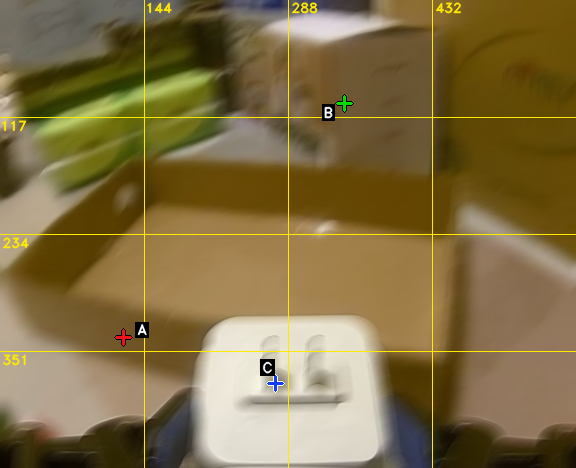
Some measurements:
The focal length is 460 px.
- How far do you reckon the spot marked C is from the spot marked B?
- about 31.7 cm
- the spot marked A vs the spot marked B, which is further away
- the spot marked B
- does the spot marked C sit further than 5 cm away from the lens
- yes
